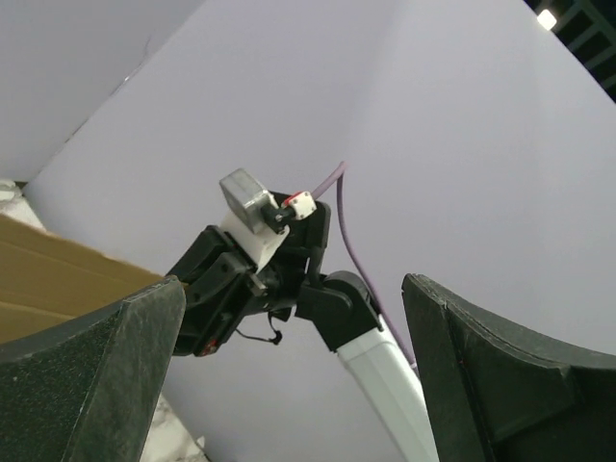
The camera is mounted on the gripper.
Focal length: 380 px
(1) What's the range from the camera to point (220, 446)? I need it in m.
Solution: 0.771 m.
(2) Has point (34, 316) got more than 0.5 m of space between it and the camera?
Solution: No.
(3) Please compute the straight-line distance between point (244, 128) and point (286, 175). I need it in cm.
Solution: 12.6 cm.
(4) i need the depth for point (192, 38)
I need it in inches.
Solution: 29.4 in.
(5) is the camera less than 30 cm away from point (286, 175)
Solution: No.
